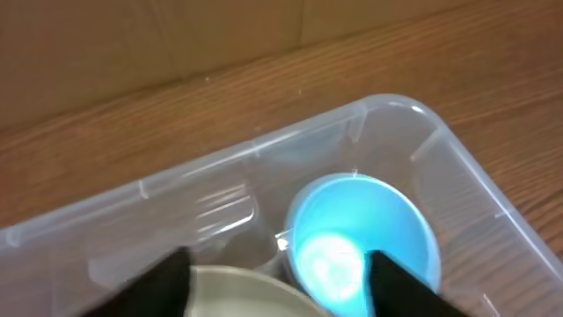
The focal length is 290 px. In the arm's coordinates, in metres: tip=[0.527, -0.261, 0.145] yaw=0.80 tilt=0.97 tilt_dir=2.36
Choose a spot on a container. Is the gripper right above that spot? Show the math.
Container: pixel (209, 206)
Spot straight below the gripper: (279, 279)
Offset right in the picture ≈ -0.036 m
Offset up in the picture ≈ 0.034 m
Picture right, in the arm's axes = (cos(yaw), sin(yaw)) = (cos(0.80), sin(0.80)) = (0.697, 0.717)
Picture up, in the arm's axes = (-sin(yaw), cos(yaw)) = (-0.717, 0.697)
Move = offset right · picture right + offset up · picture up = -0.036 · (0.697, 0.717) + 0.034 · (-0.717, 0.697) = (-0.049, -0.002) m
New position = tip + move = (0.527, -0.261) + (-0.049, -0.002) = (0.478, -0.263) m
Distance to move = √((-0.049)² + (-0.002)²) = 0.049 m
Lined up (within 0.02 m)? 0.049 ≥ 0.02, so no
